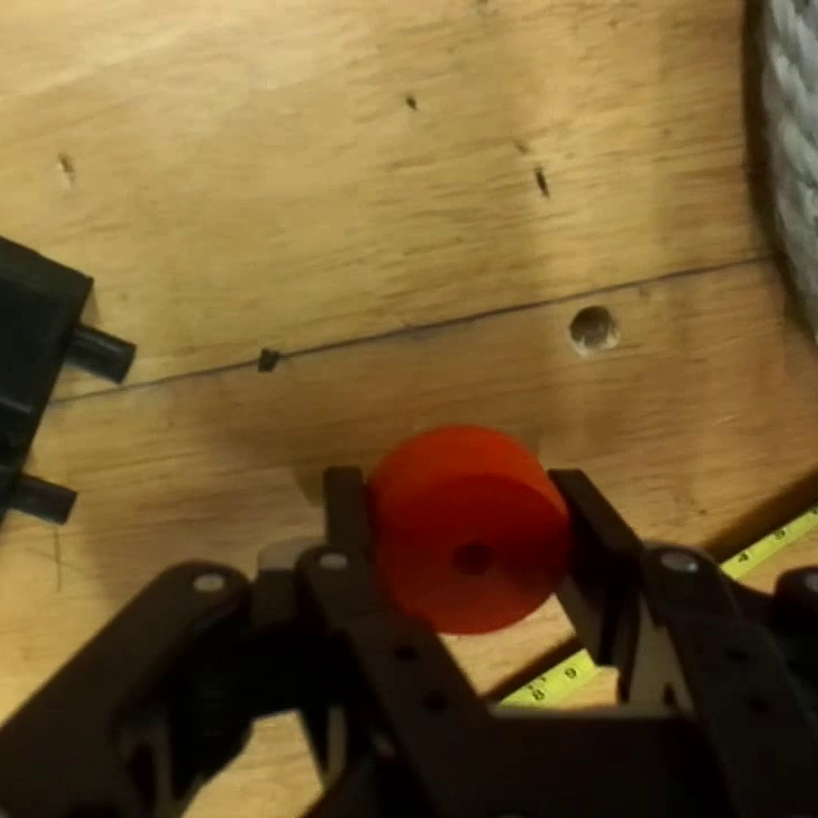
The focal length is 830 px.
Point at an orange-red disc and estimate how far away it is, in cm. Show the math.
Position in the image: (467, 507)
Endpoints: (460, 426), (481, 632)
Size in the image = √((481 − 460)² + (632 − 426)²) = 207 px
True size ≈ 4.0 cm
Depth = focal length × true size ÷ size in the image = 830 × 4.0 ÷ 207 = 16.0 cm
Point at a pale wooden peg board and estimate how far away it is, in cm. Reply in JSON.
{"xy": [300, 214], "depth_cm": 16.0}
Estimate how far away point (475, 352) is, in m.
0.174
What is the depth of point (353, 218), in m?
0.161
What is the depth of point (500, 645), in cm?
20.3
